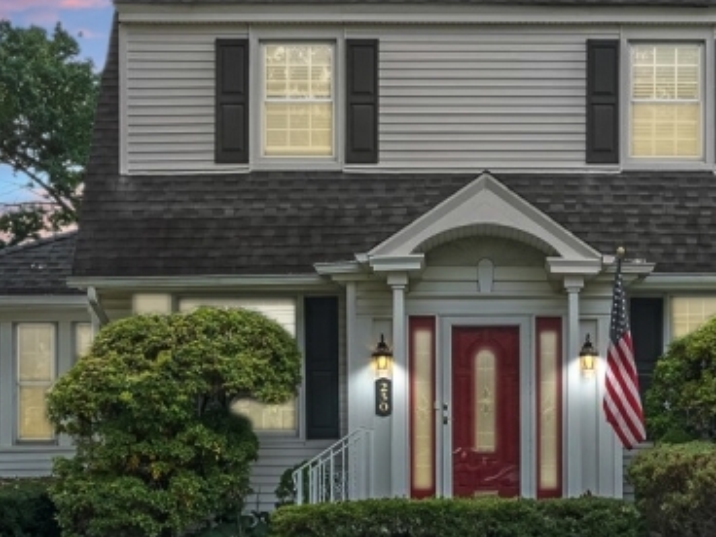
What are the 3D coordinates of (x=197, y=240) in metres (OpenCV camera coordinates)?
(-1.79, -0.31, 19.53)

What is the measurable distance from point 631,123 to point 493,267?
9.62ft

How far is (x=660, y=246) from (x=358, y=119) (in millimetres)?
3791

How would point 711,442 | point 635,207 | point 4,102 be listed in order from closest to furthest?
point 711,442 < point 635,207 < point 4,102

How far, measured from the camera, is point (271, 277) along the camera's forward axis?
19.2 m

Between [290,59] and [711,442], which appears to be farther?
[290,59]

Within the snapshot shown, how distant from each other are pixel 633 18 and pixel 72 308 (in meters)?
8.01

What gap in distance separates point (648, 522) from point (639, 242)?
433 centimetres

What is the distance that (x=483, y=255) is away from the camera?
18.3 m

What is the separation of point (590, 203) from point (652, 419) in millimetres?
3149

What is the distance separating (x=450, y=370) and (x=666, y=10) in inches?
197

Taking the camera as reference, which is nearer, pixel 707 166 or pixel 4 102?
pixel 707 166

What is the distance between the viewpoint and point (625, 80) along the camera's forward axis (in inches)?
784

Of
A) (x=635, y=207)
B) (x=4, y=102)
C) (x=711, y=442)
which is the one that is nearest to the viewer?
(x=711, y=442)

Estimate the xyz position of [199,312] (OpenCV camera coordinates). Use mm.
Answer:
(-1649, 458, 18222)

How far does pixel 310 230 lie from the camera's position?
19480 mm

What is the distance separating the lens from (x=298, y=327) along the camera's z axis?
19.5 metres

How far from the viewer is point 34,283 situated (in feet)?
73.0

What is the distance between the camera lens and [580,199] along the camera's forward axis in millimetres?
19610

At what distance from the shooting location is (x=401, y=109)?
20062mm

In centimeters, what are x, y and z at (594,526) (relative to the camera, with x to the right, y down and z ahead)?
(209, 228, 1518)

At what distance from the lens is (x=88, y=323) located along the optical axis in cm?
2241

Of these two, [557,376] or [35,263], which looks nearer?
[557,376]
